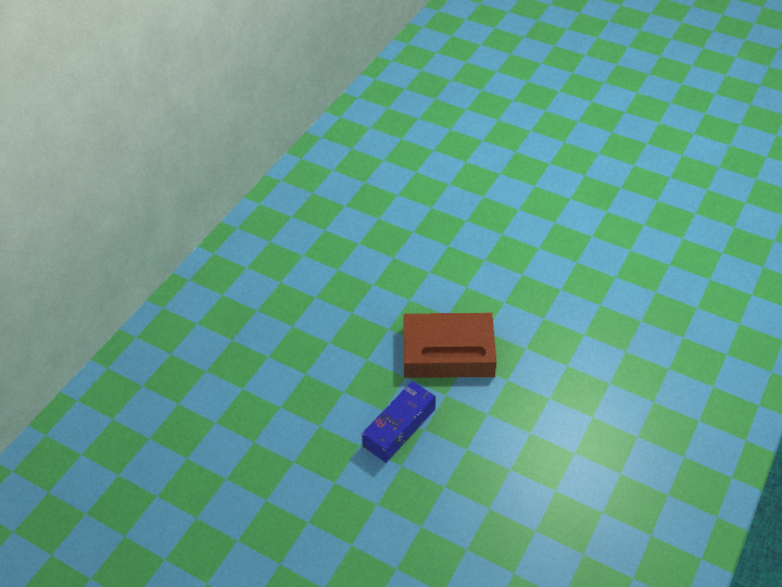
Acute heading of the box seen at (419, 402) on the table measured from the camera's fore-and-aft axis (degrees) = 40
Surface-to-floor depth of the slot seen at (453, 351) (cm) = 0.7
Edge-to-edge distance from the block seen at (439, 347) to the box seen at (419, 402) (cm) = 1.9
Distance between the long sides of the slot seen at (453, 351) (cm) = 1.3
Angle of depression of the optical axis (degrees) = 49
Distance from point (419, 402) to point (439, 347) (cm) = 6.6
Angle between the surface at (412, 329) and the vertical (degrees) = 90
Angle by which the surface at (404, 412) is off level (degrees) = 0
